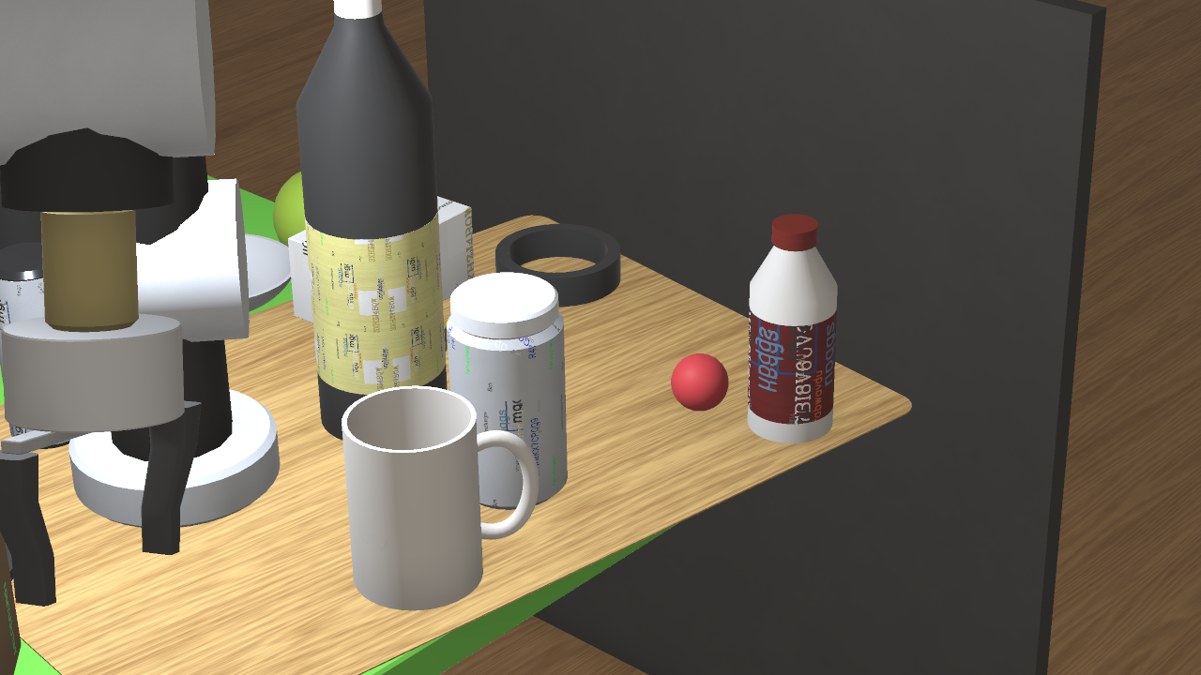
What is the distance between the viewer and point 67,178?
1.068 m

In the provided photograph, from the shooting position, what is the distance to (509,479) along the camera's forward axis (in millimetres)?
1525

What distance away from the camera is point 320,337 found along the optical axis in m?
1.601

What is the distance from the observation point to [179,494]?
117.8 centimetres

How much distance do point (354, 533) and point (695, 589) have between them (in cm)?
90.8

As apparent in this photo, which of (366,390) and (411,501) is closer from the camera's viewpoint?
(411,501)

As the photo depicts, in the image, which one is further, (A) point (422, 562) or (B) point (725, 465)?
(B) point (725, 465)

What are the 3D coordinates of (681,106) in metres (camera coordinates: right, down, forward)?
(0.071, -0.202, 2.088)

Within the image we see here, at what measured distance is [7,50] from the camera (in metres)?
1.044

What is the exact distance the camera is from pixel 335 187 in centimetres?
153.1

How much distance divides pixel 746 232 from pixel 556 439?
23.66 inches

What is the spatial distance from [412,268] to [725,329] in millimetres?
293

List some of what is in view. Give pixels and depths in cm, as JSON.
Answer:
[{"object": "mug", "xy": [421, 496], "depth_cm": 140.7}]

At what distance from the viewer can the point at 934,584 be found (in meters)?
2.091

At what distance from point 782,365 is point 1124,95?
90.47 inches

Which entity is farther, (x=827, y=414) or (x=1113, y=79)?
(x=1113, y=79)

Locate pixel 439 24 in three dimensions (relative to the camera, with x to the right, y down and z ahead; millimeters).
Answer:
(-152, -296, 2264)

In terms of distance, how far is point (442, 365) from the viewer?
1.625 m
